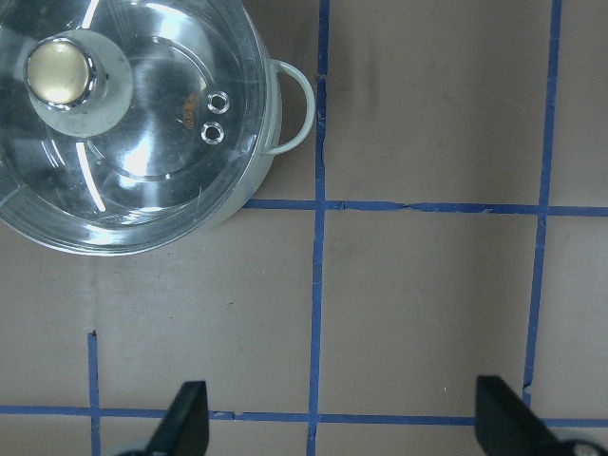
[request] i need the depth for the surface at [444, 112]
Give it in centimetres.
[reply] 45.4 cm
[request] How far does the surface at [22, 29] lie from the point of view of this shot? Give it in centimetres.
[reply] 35.4 cm
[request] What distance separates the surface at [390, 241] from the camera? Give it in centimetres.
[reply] 46.8 cm
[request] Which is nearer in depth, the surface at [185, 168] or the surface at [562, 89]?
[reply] The surface at [185, 168]
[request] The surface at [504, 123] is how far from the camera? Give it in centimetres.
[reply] 45.5 cm
